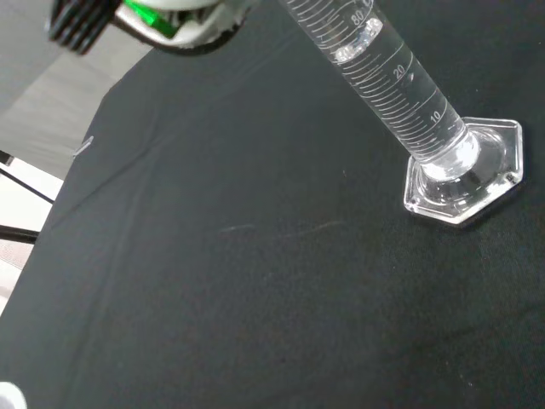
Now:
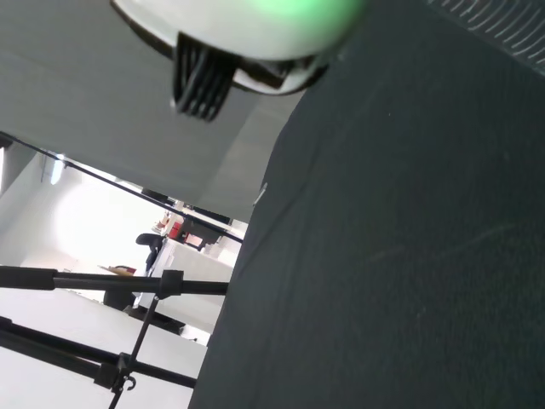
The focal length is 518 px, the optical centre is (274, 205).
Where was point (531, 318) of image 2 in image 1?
[351, 286]
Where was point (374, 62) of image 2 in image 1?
[230, 54]
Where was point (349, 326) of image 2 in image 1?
[197, 283]
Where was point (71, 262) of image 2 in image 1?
out of view
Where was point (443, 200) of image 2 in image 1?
[291, 194]
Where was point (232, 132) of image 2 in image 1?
[37, 66]
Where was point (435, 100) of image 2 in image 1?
[289, 111]
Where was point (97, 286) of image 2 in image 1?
out of view
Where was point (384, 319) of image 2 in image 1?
[233, 279]
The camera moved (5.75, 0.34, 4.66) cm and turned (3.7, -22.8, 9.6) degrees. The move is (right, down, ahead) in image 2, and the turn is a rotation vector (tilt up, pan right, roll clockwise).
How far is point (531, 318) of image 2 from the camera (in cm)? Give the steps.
Match in image 1: (351, 286)
Lens distortion: small
Without the rotation = (351, 286) rotated by (-3.7, 22.8, -9.6) degrees = (609, 301)
Disparity in x = 609 - 531 = 78 px
Pixels from centre = 609 - 274 = 335 px
Depth = (focal length * move right - pixels from centre * move ahead) / disparity = (518 * 5.75 - 335 * 4.66) / 78 = (2978.5 - 1561.1) / 78 = 1417.4 / 78 = 18.2 cm
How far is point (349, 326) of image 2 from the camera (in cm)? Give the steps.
Match in image 1: (197, 283)
Lens distortion: small
Without the rotation = (197, 283) rotated by (-3.7, 22.8, -9.6) degrees = (424, 315)
Disparity in x = 424 - 349 = 75 px
Pixels from centre = 424 - 274 = 150 px
Depth = (focal length * move right - pixels from centre * move ahead) / disparity = (518 * 5.75 - 150 * 4.66) / 75 = (2978.5 - 699) / 75 = 2279.5 / 75 = 30.4 cm
